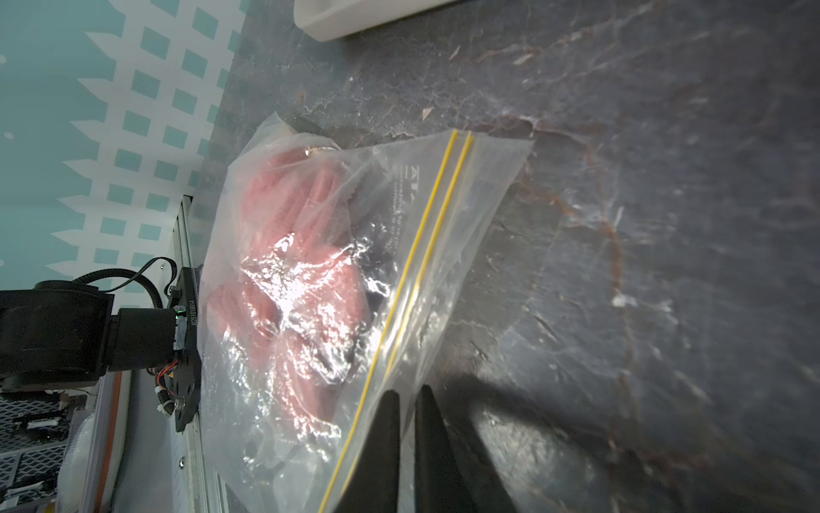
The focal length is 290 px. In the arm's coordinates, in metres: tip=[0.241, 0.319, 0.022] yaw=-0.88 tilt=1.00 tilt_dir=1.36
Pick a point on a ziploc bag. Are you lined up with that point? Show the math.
Ziploc bag: at (346, 237)
Spot straight below the gripper: (417, 408)
Error right in the image ≈ -0.030 m
Error up in the image ≈ 0.061 m
Image right, in the arm's axes = (cos(yaw), sin(yaw)) = (cos(-0.88), sin(-0.88)) = (0.637, -0.771)
Image up, in the arm's axes = (-sin(yaw), cos(yaw)) = (0.771, 0.637)
Move = error right × image right + error up × image up = -0.030 × (0.637, -0.771) + 0.061 × (0.771, 0.637) = (0.028, 0.062) m
Goal = tip + move = (0.241, 0.319) + (0.028, 0.062) = (0.269, 0.381) m
Length of the move = √(0.028² + 0.062²) = 0.068 m
Lined up (within 0.02 m)? 0.068 ≥ 0.02, so no
